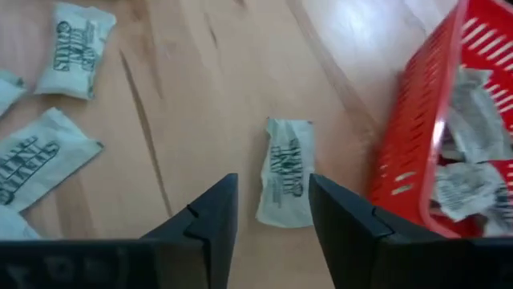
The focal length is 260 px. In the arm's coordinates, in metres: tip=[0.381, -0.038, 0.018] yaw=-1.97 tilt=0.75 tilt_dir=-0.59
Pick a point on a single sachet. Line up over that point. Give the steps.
Single sachet: at (286, 178)
Spot straight below the gripper: (266, 198)
Offset right in the image ≈ 0.011 m
Offset up in the image ≈ 0.011 m
Image right, in the arm's axes = (cos(yaw), sin(yaw)) = (cos(-1.97), sin(-1.97)) = (-0.389, -0.921)
Image up, in the arm's axes = (-sin(yaw), cos(yaw)) = (0.921, -0.389)
Move = offset right · image right + offset up · image up = 0.011 · (-0.389, -0.921) + 0.011 · (0.921, -0.389) = (0.006, -0.014) m
Target = tip + move = (0.381, -0.038) + (0.006, -0.014) = (0.387, -0.052) m
Length of the move = √(0.006² + (-0.014)²) = 0.015 m
Lined up before the move (within 0.02 m)? 0.015 < 0.02, so yes
